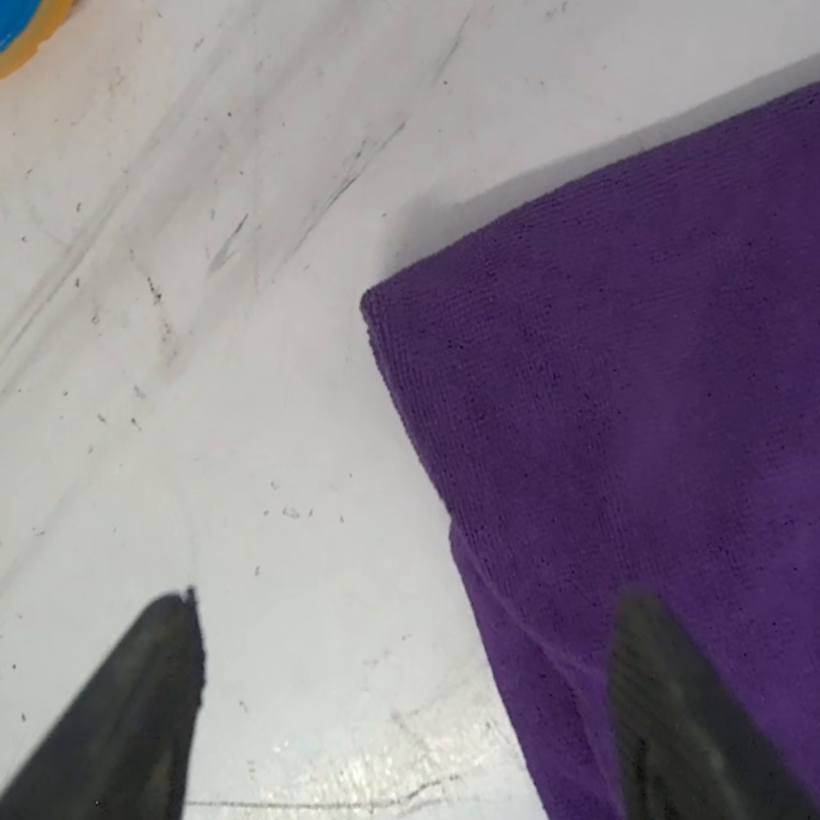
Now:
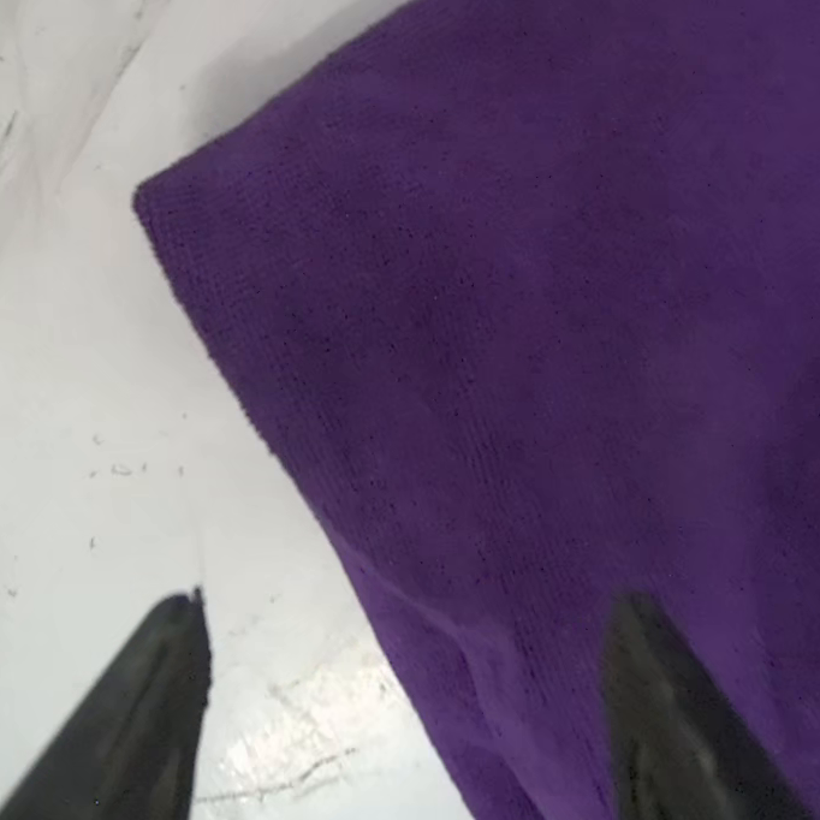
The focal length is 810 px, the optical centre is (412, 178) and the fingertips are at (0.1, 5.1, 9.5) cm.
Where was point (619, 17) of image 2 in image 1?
[741, 217]
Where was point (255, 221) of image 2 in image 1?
[458, 332]
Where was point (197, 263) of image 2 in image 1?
[413, 359]
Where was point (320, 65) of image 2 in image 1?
[505, 217]
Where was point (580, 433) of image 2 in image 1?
[689, 525]
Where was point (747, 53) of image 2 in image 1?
out of view
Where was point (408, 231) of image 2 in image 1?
[574, 356]
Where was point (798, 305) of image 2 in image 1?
out of view
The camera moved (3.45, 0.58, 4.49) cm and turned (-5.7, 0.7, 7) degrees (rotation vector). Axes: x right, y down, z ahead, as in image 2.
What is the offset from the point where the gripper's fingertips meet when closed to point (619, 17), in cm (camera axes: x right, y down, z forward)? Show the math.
Match in image 1: (741, 217)
Lens distortion: small
Corrected for the turn = (741, 217) rotated by (5.7, -0.7, -7) degrees = (728, 97)
Shift in x = 728 - 619 = 109 px
Pixels from centre = 728 - 412 = 316 px
Depth = (focal length · move right - pixels from centre · move ahead) / shift = (810 · 3.45 - 316 · 4.49) / 109 = (2794.5 - 1418.84) / 109 = 1375.66 / 109 = 12.6 cm
Right of the camera ≈ 3.2 cm
Down from the camera ≈ -2.3 cm
Offset = (right, down, depth) - fingertips = (3.2, -2.3, 12.6) - (0.1, 5.1, 9.5) = (3.1, -7.4, 3.1) cm
Would the fingertips close on that exact spot? no
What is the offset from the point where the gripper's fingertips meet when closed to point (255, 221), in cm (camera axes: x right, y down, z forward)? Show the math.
Match in image 1: (458, 332)
Lens distortion: small
Corrected for the turn = (458, 332) rotated by (5.7, -0.7, -7) degrees = (461, 244)
Shift in x = 461 - 255 = 206 px
Pixels from centre = 461 - 412 = 49 px
Depth = (focal length · move right - pixels from centre · move ahead) / shift = (810 · 3.45 - 49 · 4.49) / 206 = (2794.5 - 220.01) / 206 = 2574.49 / 206 = 12.5 cm
Right of the camera = (x - centre x) · depth / focal length = (255 - 412) · 12.5 / 810 = -2.4 cm
Down from the camera = (y - centre y) · depth / focal length = (221 - 178) · 12.5 / 810 = 0.7 cm
Offset = (right, down, depth) - fingertips = (-2.4, 0.7, 12.5) - (0.1, 5.1, 9.5) = (-2.5, -4.4, 3.0) cm
Would the fingertips close on that exact spot? no
